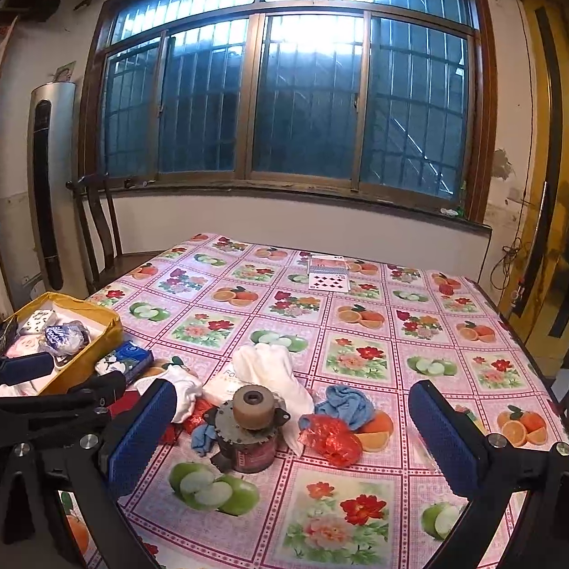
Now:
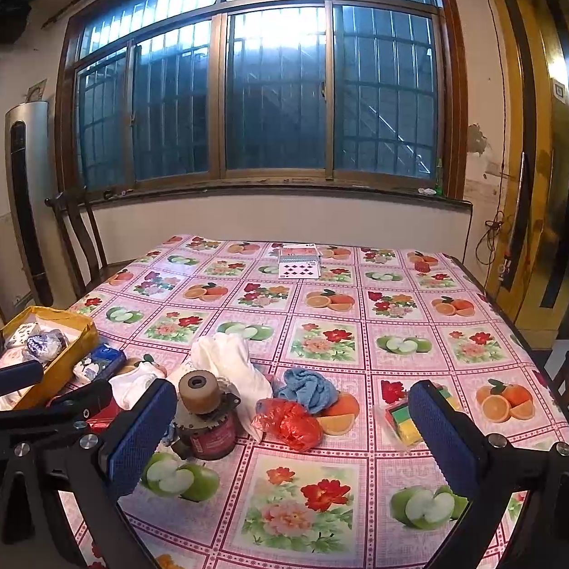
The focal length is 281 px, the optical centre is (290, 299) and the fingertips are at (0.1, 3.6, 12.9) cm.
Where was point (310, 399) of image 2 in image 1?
[352, 416]
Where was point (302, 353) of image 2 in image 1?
[337, 368]
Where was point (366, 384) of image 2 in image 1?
[398, 403]
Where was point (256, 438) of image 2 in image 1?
[296, 453]
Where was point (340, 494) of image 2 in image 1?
[377, 509]
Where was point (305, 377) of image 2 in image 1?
[348, 395]
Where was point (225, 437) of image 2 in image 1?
[269, 451]
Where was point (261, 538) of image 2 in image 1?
[302, 552]
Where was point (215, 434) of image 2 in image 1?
[262, 449]
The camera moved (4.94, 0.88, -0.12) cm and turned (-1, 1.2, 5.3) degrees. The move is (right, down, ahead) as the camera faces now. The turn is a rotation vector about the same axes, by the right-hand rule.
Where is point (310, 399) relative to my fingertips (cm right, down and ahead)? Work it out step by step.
In image 1: (352, 416)
Lens distortion: too large to triangulate
Depth by eye ~ 28.0 cm
Right of the camera ~ 2.1 cm
Down from the camera ~ 10.4 cm
Offset = (right, down, depth) - fingertips = (2.1, 10.4, 28.0) - (0.1, 3.6, 12.9) = (2.0, 6.8, 15.1) cm
If I closed now, would that point be between the fingertips? no
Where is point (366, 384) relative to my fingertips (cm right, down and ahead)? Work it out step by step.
In image 1: (398, 403)
Lens distortion: too large to triangulate
Depth by eye ~ 33.2 cm
Right of the camera ~ 9.4 cm
Down from the camera ~ 10.6 cm
Offset = (right, down, depth) - fingertips = (9.4, 10.6, 33.2) - (0.1, 3.6, 12.9) = (9.3, 7.0, 20.3) cm
If I closed now, would that point be between the fingertips? no
